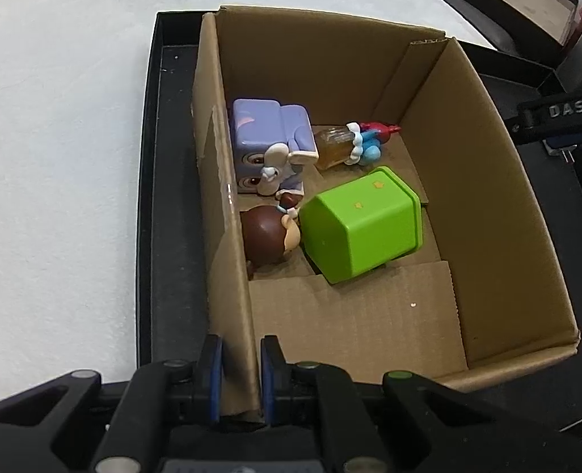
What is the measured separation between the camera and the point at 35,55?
0.290 m

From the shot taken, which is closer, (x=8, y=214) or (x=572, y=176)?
(x=8, y=214)

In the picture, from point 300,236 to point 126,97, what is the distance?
171 mm

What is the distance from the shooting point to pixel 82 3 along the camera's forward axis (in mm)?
330

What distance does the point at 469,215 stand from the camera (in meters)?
0.242

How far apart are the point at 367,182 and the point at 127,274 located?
0.144m

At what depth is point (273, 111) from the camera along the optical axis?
0.236 meters

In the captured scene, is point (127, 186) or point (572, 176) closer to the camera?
point (127, 186)

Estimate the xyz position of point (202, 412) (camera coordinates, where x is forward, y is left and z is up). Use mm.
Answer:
(91, 20, -41)

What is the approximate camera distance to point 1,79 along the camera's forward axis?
0.894ft

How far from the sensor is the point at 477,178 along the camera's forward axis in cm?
23.2

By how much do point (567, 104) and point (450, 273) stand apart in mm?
128

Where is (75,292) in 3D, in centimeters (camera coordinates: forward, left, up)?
(21.8, 12.2, -3.2)

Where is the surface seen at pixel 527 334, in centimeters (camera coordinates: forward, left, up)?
(19.0, -12.3, -4.8)

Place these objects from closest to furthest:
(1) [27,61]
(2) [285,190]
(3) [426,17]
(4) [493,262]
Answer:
(4) [493,262] < (2) [285,190] < (1) [27,61] < (3) [426,17]

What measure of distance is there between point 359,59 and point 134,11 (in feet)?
0.744

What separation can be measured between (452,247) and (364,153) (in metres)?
0.083

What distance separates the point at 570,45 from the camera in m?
0.474

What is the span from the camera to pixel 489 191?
0.222 metres

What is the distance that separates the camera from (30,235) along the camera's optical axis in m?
0.226

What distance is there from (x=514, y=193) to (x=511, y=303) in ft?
0.189

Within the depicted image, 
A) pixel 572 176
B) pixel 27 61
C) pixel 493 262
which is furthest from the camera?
pixel 572 176

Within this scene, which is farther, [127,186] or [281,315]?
[127,186]
